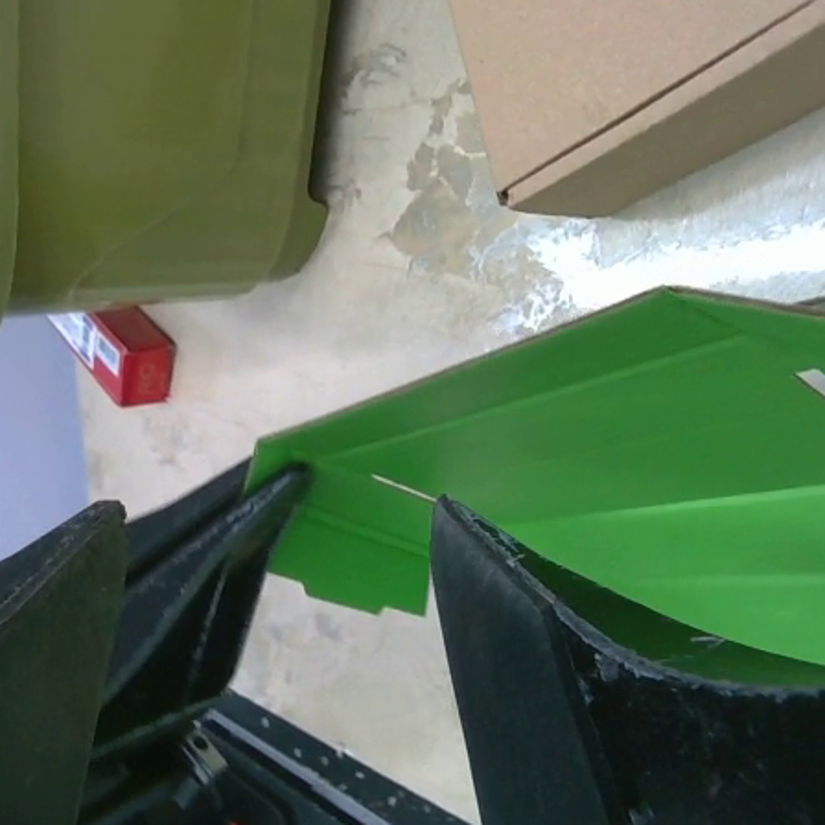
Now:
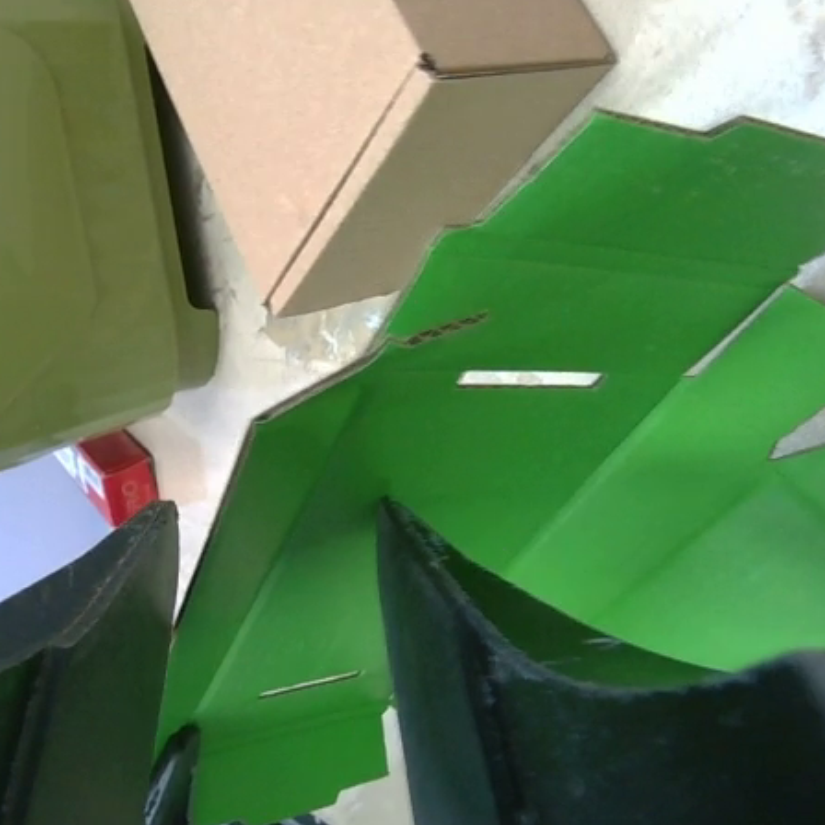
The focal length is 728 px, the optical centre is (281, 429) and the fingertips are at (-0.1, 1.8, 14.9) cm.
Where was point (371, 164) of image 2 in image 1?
[725, 73]
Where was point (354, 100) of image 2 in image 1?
[731, 6]
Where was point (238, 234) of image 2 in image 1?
[488, 119]
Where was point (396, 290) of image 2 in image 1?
[604, 216]
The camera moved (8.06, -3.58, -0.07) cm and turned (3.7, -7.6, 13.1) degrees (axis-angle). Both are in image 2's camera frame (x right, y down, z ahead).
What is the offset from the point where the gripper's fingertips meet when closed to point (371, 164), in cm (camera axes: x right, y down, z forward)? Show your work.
Match in image 1: (725, 73)
Lens distortion: small
With the camera's turn undone = (725, 73) rotated by (-3.7, 7.6, -13.1) degrees = (754, -4)
Shift in x = 754 - 371 = 383 px
Pixels from centre = 754 - 281 = 473 px
Depth = (focal length * move right - pixels from centre * move ahead) / shift = (728 * 8.06 - 473 * (-0.07)) / 383 = (5867.68 - (-33.11)) / 383 = 5900.79 / 383 = 15.4 cm
Right of the camera = (x - centre x) * depth / focal length = (371 - 281) * 15.4 / 728 = 1.9 cm
Down from the camera = (y - centre y) * depth / focal length = (164 - 429) * 15.4 / 728 = -5.6 cm
From the fingertips = (right, down, depth) - fingertips = (1.9, -5.6, 15.4) - (-0.1, 1.8, 14.9) = (2.0, -7.4, 0.5) cm
Between the fingers? no
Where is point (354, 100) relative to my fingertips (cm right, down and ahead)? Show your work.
Match in image 1: (731, 6)
Lens distortion: small
With the camera's turn undone = (731, 6) rotated by (-3.7, 7.6, -13.1) degrees = (741, -71)
Shift in x = 741 - 354 = 387 px
Pixels from centre = 741 - 281 = 460 px
Depth = (focal length * move right - pixels from centre * move ahead) / shift = (728 * 8.06 - 460 * (-0.07)) / 387 = (5867.68 - (-32.2)) / 387 = 5899.88 / 387 = 15.2 cm
Right of the camera = (x - centre x) * depth / focal length = (354 - 281) * 15.2 / 728 = 1.5 cm
Down from the camera = (y - centre y) * depth / focal length = (100 - 429) * 15.2 / 728 = -6.9 cm
From the fingertips = (right, down, depth) - fingertips = (1.5, -6.9, 15.2) - (-0.1, 1.8, 14.9) = (1.6, -8.7, 0.3) cm
Between the fingers? no
